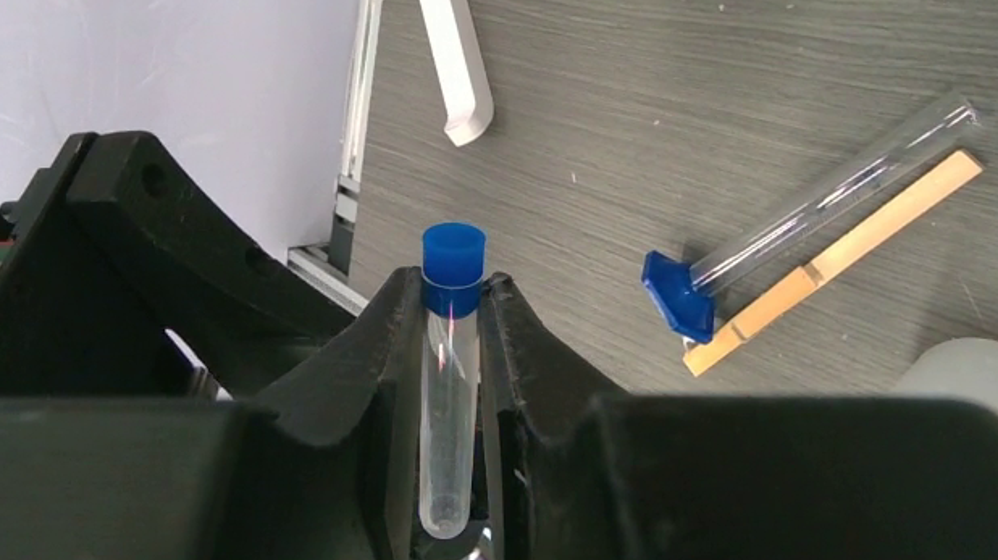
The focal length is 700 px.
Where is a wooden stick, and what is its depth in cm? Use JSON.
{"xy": [958, 168], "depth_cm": 30.2}
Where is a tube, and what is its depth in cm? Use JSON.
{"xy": [454, 241], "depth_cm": 13.6}
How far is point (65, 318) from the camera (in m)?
0.138
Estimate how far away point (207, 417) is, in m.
0.035
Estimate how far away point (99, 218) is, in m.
0.140
